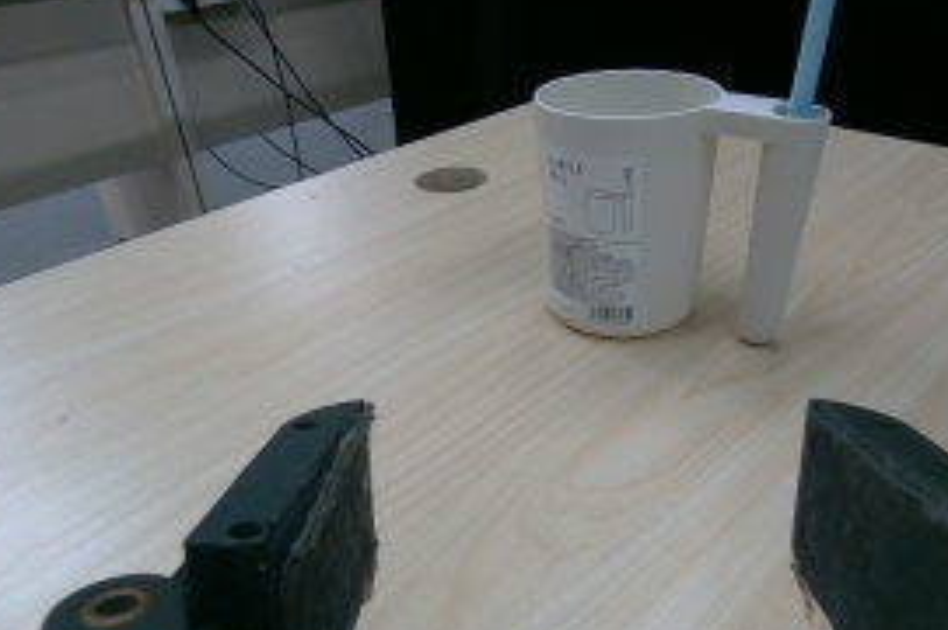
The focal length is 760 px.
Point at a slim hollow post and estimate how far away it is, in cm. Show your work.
Position in the image: (774, 225)
Opposite edges: (747, 341), (801, 120)
Size in pixels = √((801 − 747)² + (341 − 120)²) = 228 px
True size ≈ 9.3 cm
Depth = focal length × true size ÷ size in pixels = 760 × 9.3 ÷ 228 = 31.0 cm
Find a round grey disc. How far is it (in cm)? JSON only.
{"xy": [453, 180], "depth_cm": 50.6}
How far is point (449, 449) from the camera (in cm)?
27.9
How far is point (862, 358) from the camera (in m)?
0.317
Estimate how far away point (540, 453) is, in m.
0.275
